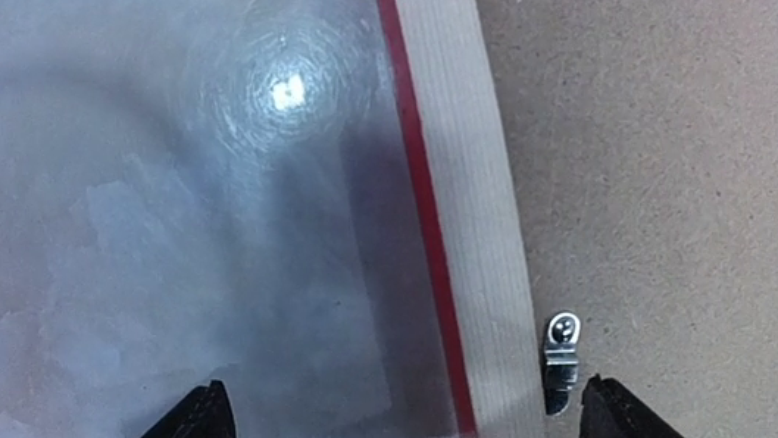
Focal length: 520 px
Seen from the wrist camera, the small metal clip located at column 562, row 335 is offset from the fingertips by 4 cm right.
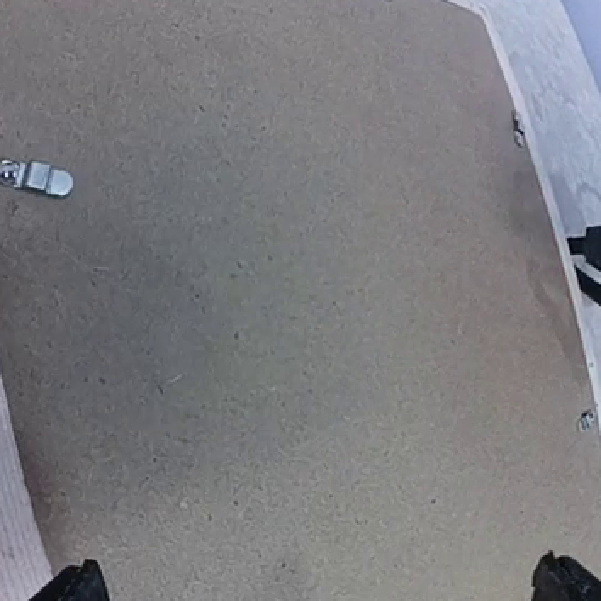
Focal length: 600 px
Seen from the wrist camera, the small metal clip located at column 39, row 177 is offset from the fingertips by 8 cm left.
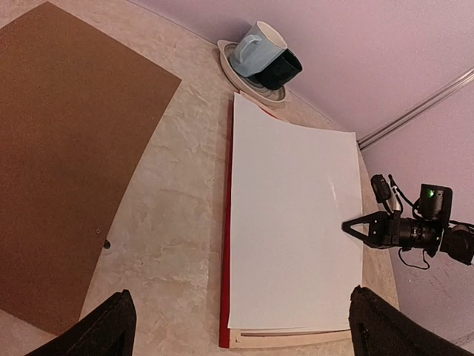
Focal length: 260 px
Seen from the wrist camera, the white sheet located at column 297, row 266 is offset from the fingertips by 9 cm right.
